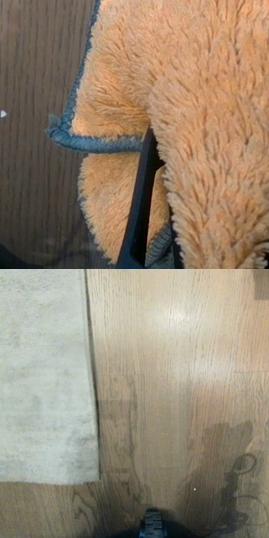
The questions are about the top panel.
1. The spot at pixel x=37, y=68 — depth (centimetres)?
The spot at pixel x=37, y=68 sits about 47.1 centimetres away.
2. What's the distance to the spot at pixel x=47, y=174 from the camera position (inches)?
The spot at pixel x=47, y=174 sits about 20.4 inches away.
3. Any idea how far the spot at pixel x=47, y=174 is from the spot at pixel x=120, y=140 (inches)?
My estimate is 15.5 inches.
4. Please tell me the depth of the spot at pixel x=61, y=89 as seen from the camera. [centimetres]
47.6 centimetres or so.
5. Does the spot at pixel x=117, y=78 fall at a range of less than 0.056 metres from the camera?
no
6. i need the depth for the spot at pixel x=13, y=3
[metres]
0.446 metres or so.
